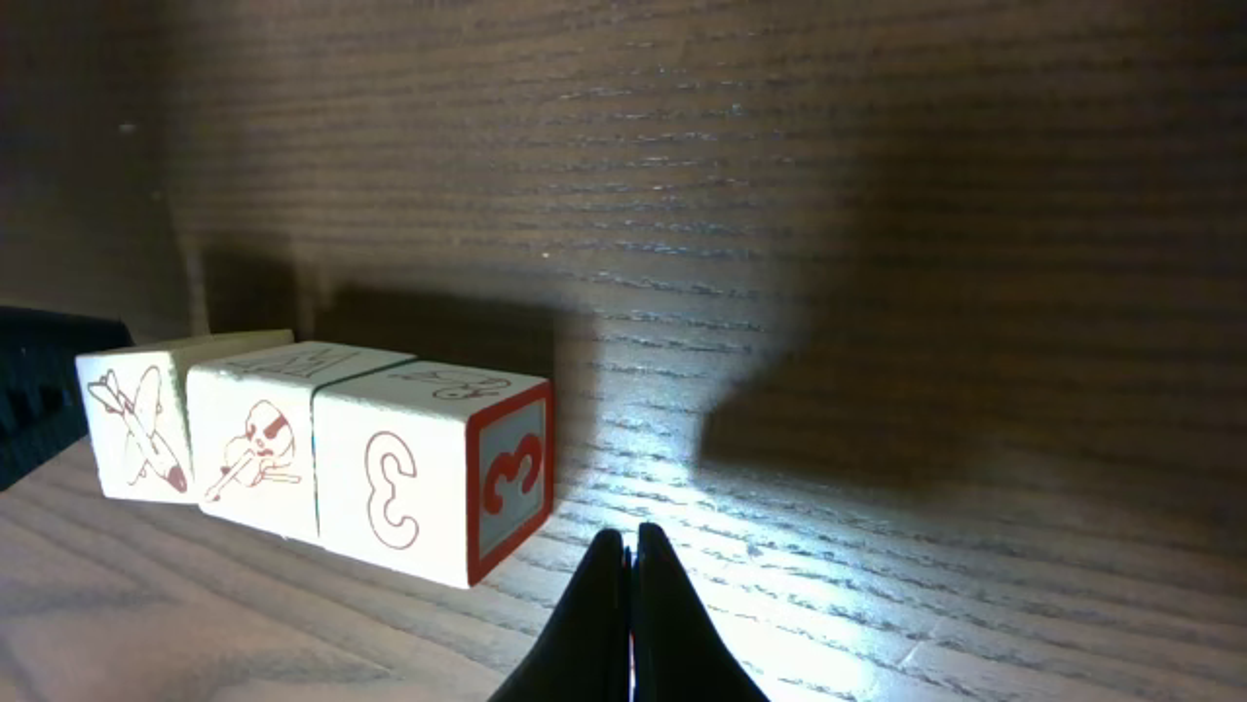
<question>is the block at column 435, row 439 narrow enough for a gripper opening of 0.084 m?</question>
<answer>Yep.</answer>
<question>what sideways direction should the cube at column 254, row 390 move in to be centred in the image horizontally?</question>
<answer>right</answer>
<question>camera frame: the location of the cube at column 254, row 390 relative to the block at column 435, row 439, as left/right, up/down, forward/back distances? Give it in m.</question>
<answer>0.033 left; 0.006 up; 0.011 forward</answer>
